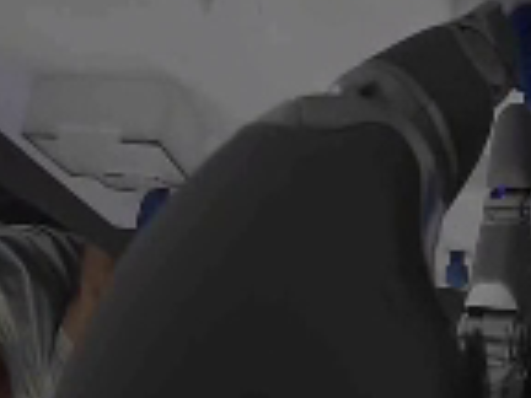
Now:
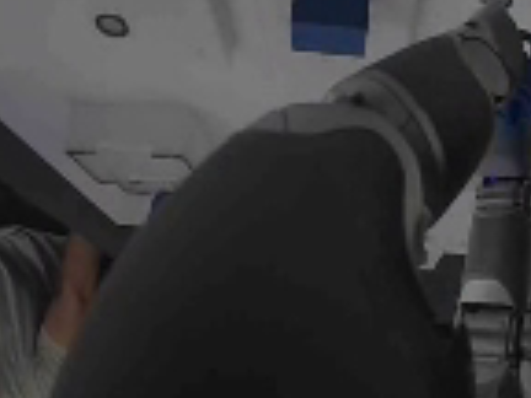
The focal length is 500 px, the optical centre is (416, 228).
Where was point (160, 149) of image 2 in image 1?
[130, 132]
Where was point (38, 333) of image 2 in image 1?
[56, 333]
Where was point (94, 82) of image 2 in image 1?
[48, 45]
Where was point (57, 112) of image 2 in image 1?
[18, 87]
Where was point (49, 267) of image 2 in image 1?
[71, 266]
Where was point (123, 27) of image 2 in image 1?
out of view
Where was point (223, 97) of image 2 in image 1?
[209, 62]
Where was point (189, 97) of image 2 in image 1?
[167, 63]
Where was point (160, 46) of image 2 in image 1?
out of view
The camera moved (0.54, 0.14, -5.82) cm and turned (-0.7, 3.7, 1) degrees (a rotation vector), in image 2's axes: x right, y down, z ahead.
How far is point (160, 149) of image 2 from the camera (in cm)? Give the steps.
In image 1: (130, 132)
Lens distortion: too large to triangulate
Depth by eye: about 21.2 cm
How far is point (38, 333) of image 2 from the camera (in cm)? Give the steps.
In image 1: (56, 333)
Lens distortion: too large to triangulate
Depth by eye: about 101.2 cm
